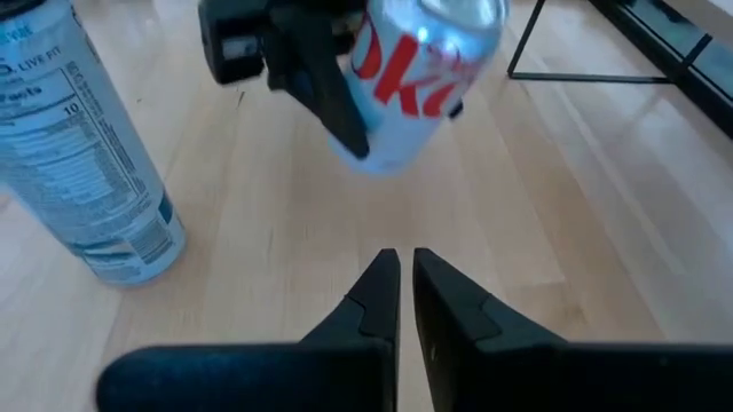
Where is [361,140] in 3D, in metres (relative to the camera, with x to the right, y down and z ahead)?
(-0.003, -0.031, 0.171)

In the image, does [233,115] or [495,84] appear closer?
[233,115]

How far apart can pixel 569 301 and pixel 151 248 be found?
257 millimetres

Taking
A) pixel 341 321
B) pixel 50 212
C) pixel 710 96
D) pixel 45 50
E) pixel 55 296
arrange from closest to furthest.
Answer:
pixel 341 321 < pixel 45 50 < pixel 50 212 < pixel 55 296 < pixel 710 96

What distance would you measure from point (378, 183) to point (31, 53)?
0.21m

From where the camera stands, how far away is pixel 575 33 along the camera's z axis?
1.629 ft

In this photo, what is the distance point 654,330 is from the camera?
0.23 meters

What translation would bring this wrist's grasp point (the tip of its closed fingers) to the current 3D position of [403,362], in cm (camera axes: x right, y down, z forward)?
(0.9, 6.8, 9.7)

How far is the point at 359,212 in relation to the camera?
272 millimetres

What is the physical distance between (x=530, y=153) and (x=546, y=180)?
3.2cm

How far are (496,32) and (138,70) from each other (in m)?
0.36

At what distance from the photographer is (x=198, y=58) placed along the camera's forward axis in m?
0.38

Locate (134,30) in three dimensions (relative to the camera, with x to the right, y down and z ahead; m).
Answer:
(-0.261, -0.198, 0.412)

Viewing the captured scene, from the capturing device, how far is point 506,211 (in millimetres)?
284

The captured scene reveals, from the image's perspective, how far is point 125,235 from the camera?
0.19 metres

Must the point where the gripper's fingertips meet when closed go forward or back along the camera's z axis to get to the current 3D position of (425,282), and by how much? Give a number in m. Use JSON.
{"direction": "back", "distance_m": 0.021}

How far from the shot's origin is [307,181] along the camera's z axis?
0.29 metres

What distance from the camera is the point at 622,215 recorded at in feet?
0.95

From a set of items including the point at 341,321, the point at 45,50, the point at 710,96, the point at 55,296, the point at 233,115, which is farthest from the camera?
the point at 710,96

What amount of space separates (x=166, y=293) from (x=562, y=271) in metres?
0.26

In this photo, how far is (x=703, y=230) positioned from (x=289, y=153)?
334 millimetres

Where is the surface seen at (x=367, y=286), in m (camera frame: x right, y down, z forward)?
(0.000, 0.017, 0.079)

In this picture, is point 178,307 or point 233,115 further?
point 233,115

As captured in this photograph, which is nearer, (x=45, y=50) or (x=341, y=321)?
(x=341, y=321)

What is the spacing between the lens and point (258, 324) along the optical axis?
0.21 meters

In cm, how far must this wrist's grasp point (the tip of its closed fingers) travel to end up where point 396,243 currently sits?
14.8

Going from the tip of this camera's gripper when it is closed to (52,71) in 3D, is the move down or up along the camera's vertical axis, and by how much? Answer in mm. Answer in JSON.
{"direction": "up", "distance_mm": 65}
